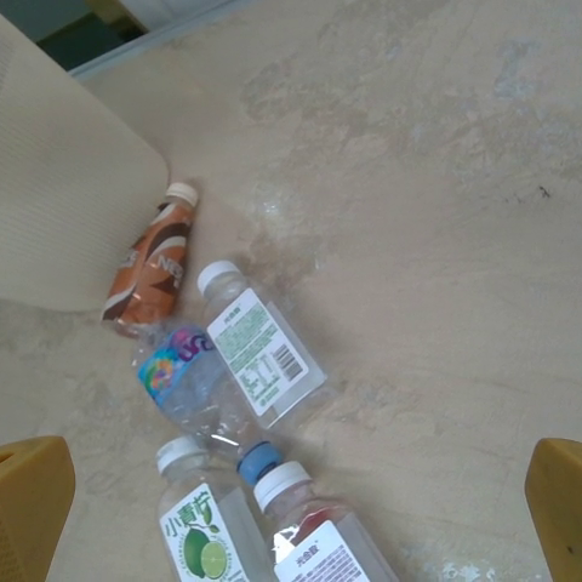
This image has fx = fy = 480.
Operator: After a vertical flip of this frame, where would the blue-capped bottle @ x=181, y=369 appear: left or right?
Robot: Left.
Operator: To blur out the blue-capped bottle @ x=181, y=369 for privacy, which half of the image can stay sharp, left or right?
Robot: Right.
Operator: If the image were displayed upside down on a monitor, which of the blue-capped bottle @ x=181, y=369 or the white-labelled bottle @ x=210, y=532 would a viewer see further up the screen?
Robot: The white-labelled bottle.
